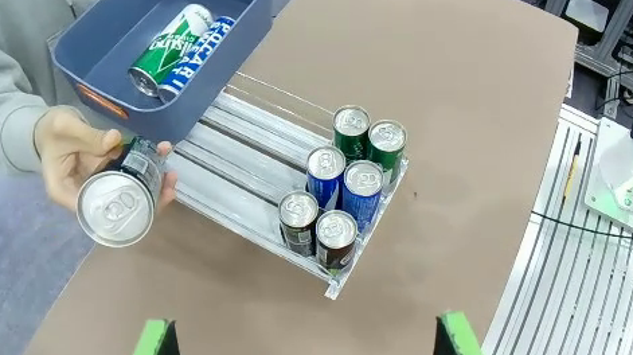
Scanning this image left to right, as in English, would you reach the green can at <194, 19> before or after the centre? before
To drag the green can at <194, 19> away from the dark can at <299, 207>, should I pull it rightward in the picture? no
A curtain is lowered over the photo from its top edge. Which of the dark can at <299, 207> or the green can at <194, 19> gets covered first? the green can
